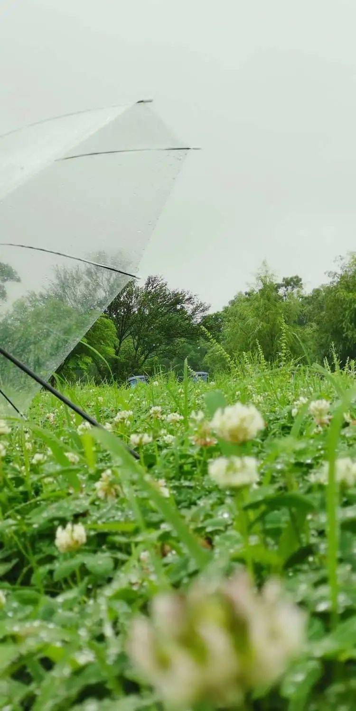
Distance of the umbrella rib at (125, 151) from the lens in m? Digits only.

1.70

